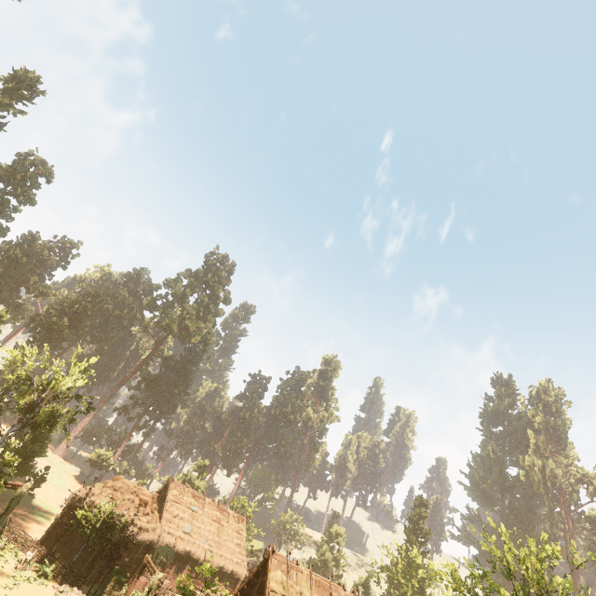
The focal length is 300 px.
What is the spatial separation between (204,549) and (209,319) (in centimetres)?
4621

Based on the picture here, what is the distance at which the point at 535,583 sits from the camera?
67.5ft

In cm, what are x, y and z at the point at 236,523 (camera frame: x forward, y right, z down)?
(3809, -792, 2887)

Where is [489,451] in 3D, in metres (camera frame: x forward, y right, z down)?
(78.81, 50.61, 40.51)

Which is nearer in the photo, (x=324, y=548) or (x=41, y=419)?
(x=41, y=419)

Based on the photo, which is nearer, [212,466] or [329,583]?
[329,583]

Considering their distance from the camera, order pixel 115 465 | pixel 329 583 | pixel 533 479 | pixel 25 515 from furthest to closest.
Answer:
pixel 533 479, pixel 115 465, pixel 25 515, pixel 329 583

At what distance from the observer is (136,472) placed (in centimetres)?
6575

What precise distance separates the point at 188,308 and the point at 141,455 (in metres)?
42.5

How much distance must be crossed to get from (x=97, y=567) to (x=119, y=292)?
55.2 m

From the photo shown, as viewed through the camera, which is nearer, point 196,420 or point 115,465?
point 115,465

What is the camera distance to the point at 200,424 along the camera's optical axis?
74.6 m

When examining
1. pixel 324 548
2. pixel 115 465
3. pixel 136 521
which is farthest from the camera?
pixel 115 465

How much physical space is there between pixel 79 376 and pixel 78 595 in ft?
63.6

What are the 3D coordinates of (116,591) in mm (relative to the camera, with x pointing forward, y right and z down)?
(21703, -13191, 21398)

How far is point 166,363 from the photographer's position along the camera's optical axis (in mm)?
67750

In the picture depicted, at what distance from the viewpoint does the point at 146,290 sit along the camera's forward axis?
7181 centimetres

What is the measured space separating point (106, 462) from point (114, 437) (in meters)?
33.5

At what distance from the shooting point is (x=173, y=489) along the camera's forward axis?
34.6 m

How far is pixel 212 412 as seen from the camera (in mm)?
76438

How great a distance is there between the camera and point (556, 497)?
65812mm

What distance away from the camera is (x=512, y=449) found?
7925cm

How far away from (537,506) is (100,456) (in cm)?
9795
